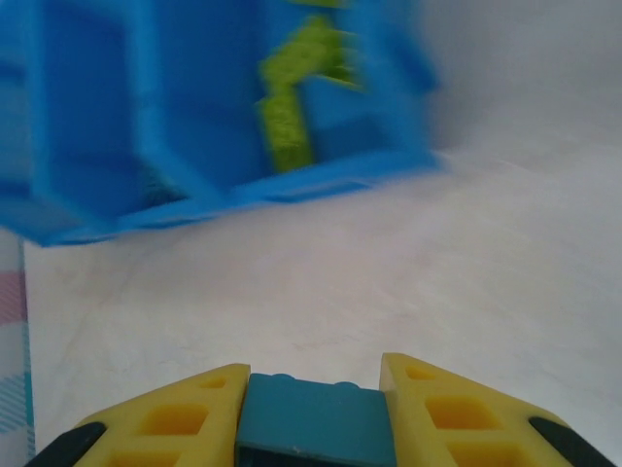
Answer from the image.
Operator: which is deeper the tray at x=194, y=209 or pixel x=18, y=232
Robot: pixel x=18, y=232
Operator: camera-to-pixel x=174, y=236 minus camera-to-pixel x=590, y=416? Measure in metres. Just the number.
Robot: 0.194
Operator: closer to camera: pixel x=508, y=250 or the teal-blue lego at x=311, y=426?
Robot: teal-blue lego at x=311, y=426
Operator: Estimate the camera's range to pixel x=306, y=104. Measure in metres. Just the number.
Robot: 0.296
Operator: Report the depth value at pixel x=197, y=184. Measure in metres. Just the number.
Robot: 0.253
Operator: Camera-to-pixel x=301, y=69 range? Measure in metres. Just the number.
Robot: 0.287
Operator: Estimate, in the real 3D scene, the distance from the tray at x=194, y=209 to pixel x=306, y=104. Measure in metres. Just the number.
Robot: 0.119
